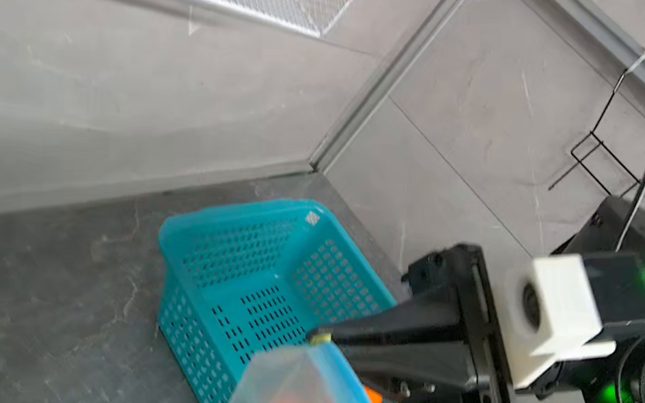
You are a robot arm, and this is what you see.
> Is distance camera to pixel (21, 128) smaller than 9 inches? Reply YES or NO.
NO
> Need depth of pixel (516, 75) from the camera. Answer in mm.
750 millimetres
